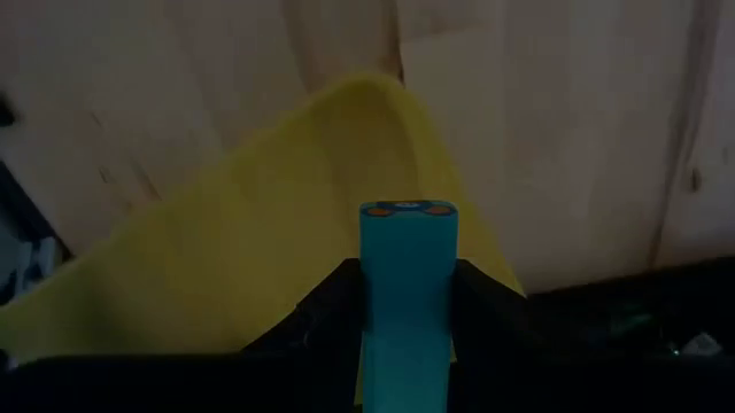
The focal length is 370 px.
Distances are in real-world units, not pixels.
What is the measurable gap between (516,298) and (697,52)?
0.174 meters

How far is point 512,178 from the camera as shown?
0.194m

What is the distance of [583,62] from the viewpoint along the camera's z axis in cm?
16.7

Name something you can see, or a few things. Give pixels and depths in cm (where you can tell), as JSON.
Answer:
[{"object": "cyan block", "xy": [408, 275], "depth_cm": 9.0}, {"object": "yellow tray", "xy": [265, 275]}]

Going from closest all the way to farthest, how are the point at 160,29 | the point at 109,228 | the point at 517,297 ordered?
the point at 517,297, the point at 160,29, the point at 109,228

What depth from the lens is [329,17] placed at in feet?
0.503

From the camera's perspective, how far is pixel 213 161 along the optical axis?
0.596ft

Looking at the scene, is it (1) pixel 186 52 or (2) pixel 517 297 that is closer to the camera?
(2) pixel 517 297

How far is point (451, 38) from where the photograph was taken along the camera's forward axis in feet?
0.523

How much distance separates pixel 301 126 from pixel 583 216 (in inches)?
6.35

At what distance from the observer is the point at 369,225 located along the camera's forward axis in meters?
0.087

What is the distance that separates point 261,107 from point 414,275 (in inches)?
4.66

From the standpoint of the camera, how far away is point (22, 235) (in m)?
0.194

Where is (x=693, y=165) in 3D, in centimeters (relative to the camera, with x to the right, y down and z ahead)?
(17.1, -2.3, 19.5)

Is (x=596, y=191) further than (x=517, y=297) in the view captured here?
Yes

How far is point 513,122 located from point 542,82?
0.021 m

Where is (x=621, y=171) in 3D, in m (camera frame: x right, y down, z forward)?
(0.133, -0.020, 0.194)

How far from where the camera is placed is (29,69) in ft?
0.517
